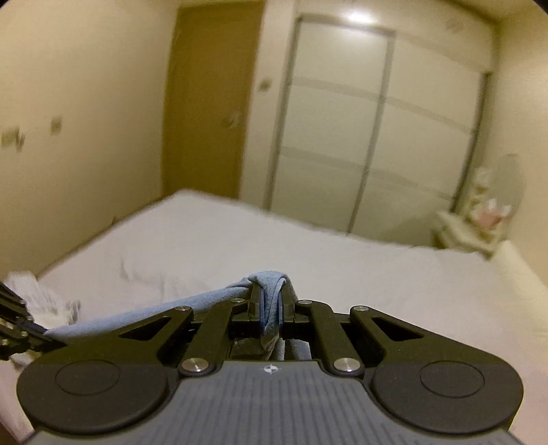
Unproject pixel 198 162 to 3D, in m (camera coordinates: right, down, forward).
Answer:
(-0.794, -0.749, 2.469)

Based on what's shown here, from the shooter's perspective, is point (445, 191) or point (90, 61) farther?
point (445, 191)

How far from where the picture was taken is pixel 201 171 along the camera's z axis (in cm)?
251.3

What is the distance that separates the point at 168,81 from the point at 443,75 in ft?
8.588

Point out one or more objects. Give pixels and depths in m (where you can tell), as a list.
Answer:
- white wardrobe (370, 123): 1.839 m
- small vanity table (480, 223): 1.450 m
- blue T-shirt (271, 284)
- brown door (209, 103): 2.153 m

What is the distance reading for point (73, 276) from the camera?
27.54 inches

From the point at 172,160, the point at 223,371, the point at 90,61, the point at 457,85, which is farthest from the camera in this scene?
the point at 172,160

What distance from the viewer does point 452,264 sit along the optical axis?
42.72 inches

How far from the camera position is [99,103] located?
145.2 centimetres

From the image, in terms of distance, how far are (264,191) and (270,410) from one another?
242.4 cm

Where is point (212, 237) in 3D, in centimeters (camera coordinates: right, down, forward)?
(-26.7, 1.2, 107.0)

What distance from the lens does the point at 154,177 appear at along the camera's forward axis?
8.339 feet

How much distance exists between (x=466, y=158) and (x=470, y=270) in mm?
1296

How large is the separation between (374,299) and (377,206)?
1432 millimetres

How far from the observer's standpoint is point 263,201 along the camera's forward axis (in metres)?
2.475

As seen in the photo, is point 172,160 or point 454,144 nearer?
point 454,144

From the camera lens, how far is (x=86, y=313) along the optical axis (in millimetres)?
599

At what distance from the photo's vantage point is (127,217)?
2.258 meters
